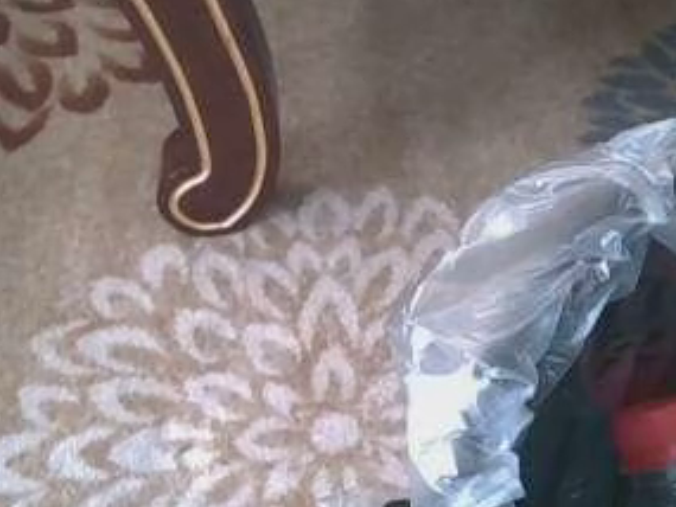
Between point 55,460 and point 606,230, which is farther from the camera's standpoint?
point 55,460

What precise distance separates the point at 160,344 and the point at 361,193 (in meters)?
0.20

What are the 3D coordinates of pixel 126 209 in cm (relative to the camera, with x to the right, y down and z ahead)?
(-16.5, -3.4, 75.6)

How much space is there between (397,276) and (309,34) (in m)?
0.32

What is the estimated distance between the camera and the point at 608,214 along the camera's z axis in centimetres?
17.5

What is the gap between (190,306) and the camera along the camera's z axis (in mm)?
685

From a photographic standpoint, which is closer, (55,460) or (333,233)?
(55,460)

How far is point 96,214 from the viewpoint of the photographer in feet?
2.47

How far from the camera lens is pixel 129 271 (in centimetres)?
71.1

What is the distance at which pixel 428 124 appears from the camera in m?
0.81

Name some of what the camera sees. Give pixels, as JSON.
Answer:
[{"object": "clear liner bag", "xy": [556, 278]}]

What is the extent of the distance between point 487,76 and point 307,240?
0.26m

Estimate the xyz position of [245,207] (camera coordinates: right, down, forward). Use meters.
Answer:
(-0.069, -0.034, 0.718)

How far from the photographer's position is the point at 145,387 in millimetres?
639

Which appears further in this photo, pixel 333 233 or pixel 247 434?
pixel 333 233

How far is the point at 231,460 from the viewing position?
0.60m

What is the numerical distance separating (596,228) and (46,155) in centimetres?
69.9

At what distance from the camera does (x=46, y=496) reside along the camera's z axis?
58.7 cm
